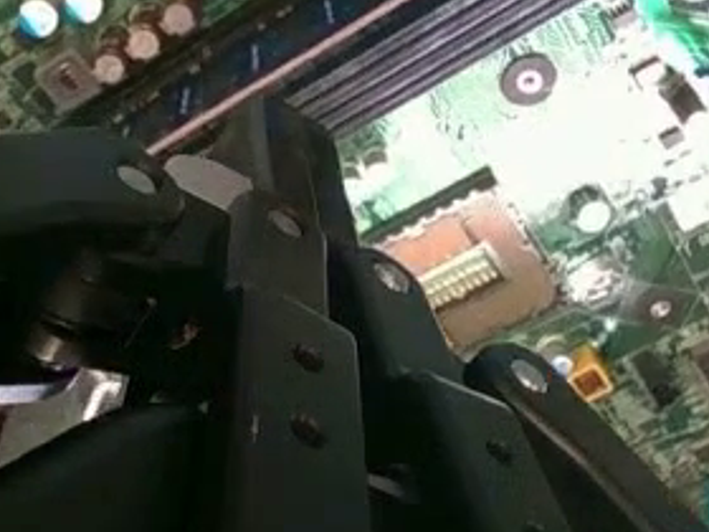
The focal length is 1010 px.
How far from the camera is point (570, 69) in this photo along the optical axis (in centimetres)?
21.9

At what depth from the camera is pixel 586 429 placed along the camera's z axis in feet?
0.381

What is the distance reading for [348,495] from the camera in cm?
7.9

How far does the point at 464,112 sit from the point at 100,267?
0.135 meters

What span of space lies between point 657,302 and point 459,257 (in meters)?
0.053

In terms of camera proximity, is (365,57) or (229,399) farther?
(365,57)

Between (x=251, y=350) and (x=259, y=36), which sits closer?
(x=251, y=350)

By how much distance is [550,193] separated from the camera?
0.238 m

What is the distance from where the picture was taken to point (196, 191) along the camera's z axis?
12.4 centimetres

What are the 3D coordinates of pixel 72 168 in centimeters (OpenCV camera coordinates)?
(-3.0, -1.0, 10.4)

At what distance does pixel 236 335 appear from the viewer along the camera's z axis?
0.092 m

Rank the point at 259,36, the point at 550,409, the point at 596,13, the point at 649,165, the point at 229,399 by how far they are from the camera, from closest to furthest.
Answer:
the point at 229,399 → the point at 550,409 → the point at 259,36 → the point at 596,13 → the point at 649,165

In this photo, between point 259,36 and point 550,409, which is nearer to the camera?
point 550,409

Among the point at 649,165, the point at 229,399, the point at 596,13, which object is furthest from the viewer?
the point at 649,165

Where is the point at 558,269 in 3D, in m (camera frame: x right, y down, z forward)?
(0.049, 0.000, 0.251)

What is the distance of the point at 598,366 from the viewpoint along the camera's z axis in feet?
0.862

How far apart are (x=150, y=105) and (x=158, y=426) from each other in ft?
0.398

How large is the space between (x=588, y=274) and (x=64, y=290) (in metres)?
0.173

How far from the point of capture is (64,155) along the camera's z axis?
0.105 metres

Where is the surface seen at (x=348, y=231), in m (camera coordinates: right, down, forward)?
(-0.001, -0.005, 0.133)

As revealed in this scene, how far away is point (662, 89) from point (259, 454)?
17.3cm

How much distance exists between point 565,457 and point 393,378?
0.068 feet

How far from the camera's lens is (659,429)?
11.31 inches
